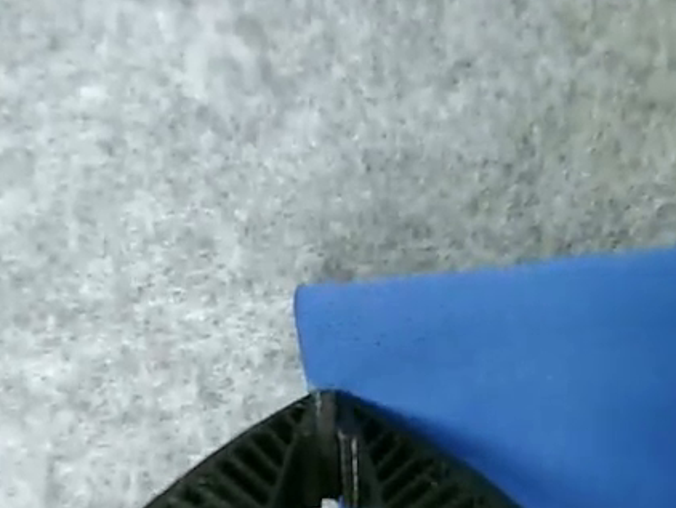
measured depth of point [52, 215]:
5.3 in
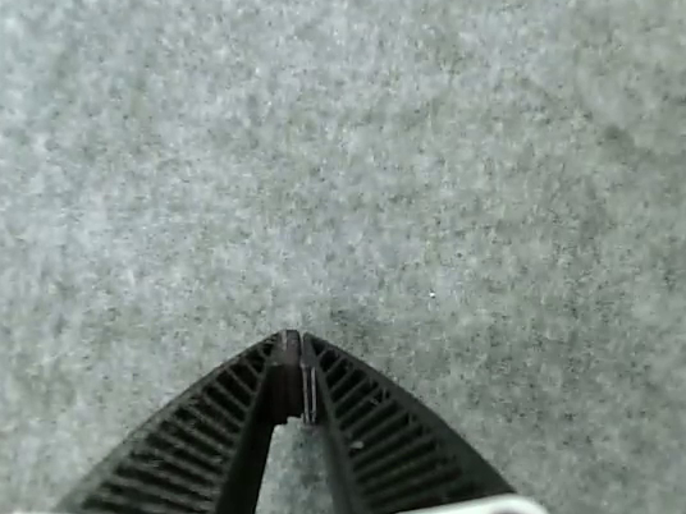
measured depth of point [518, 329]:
5.0 in
